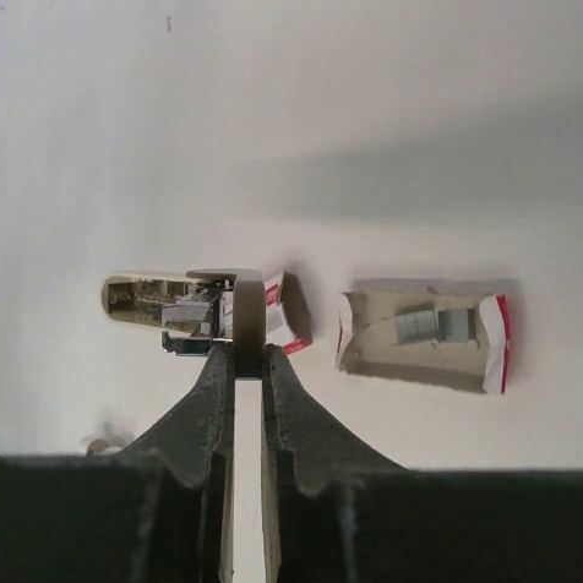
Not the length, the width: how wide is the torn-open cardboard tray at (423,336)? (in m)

0.040 m

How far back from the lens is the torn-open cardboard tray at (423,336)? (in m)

0.224 m

